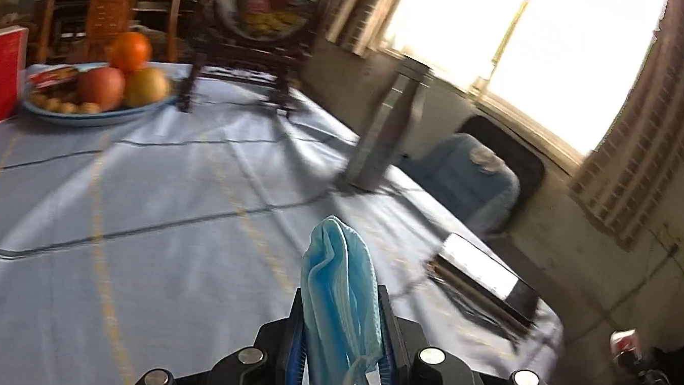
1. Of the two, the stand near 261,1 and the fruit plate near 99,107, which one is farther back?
The stand.
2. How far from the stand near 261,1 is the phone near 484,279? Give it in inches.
22.9 in.
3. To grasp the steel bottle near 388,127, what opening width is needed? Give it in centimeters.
5.8 cm.
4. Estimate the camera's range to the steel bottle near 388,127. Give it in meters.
0.433 m.
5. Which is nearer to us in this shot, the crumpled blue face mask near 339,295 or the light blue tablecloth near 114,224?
The crumpled blue face mask.
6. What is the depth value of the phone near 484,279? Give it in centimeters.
37.1 cm.
